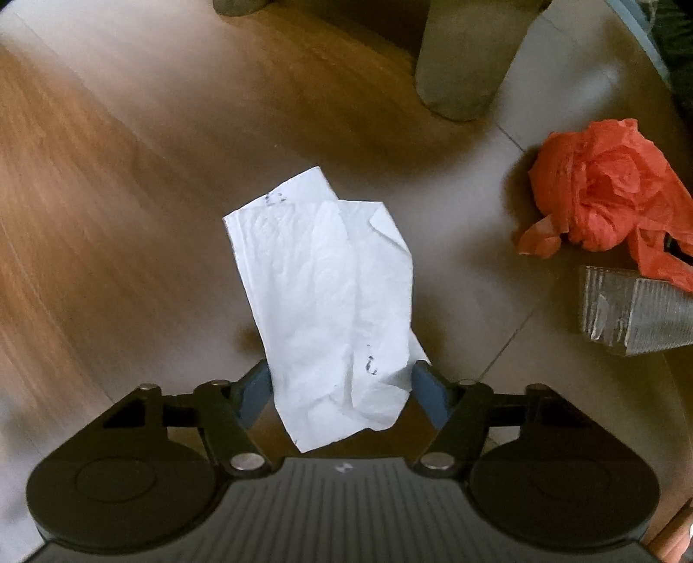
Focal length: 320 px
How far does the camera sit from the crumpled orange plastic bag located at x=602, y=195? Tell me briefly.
Maybe 0.123 m.
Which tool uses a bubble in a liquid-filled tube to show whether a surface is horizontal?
A spirit level uses a bubble to show whether a surface is horizontal.
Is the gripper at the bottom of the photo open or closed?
Open, fingers apart
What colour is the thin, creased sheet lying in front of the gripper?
White
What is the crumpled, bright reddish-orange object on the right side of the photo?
It looks like a crumpled plastic bag.
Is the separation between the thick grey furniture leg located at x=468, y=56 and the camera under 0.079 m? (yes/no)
no
